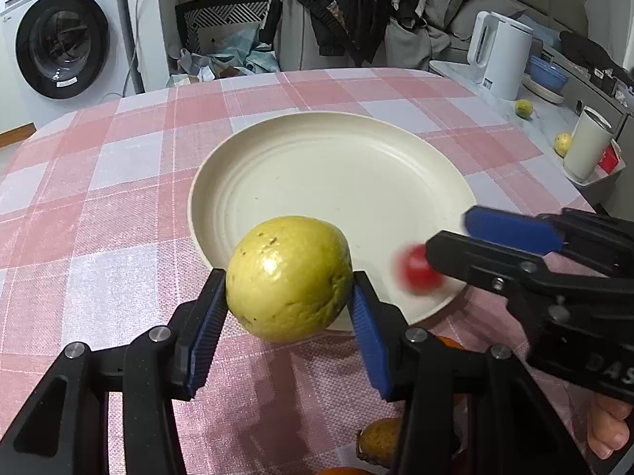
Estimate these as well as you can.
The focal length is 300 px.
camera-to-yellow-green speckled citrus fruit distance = 9 centimetres
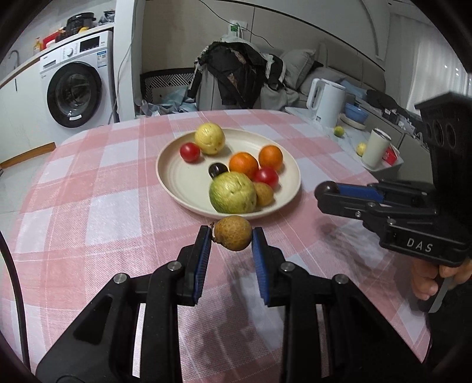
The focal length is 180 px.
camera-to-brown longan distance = 11 centimetres
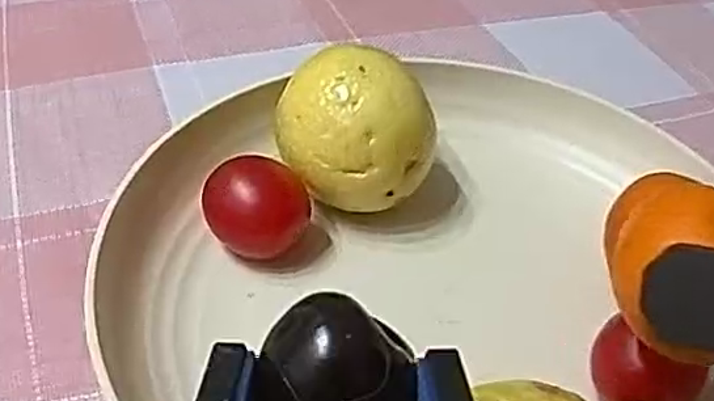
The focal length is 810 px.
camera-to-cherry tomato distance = 22 centimetres
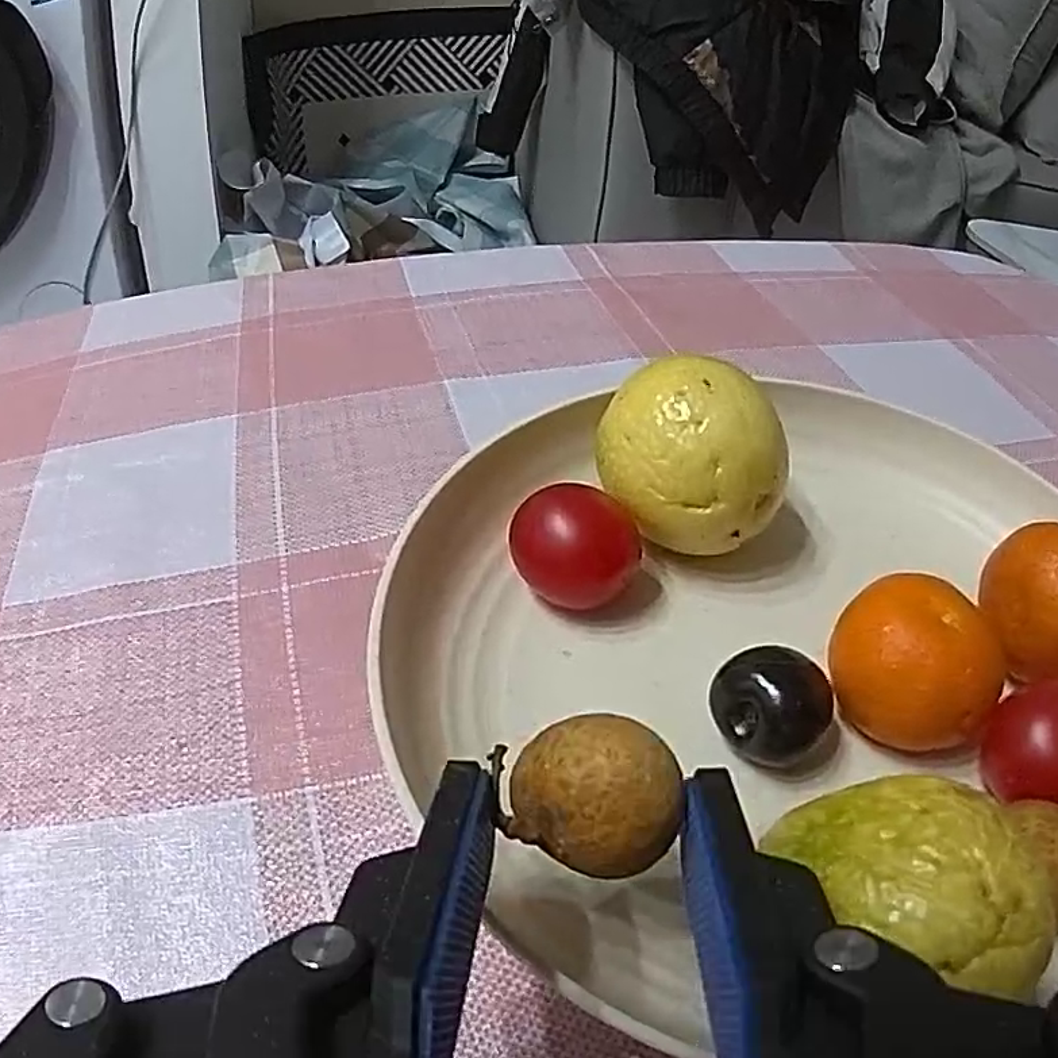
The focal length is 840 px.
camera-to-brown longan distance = 11 centimetres
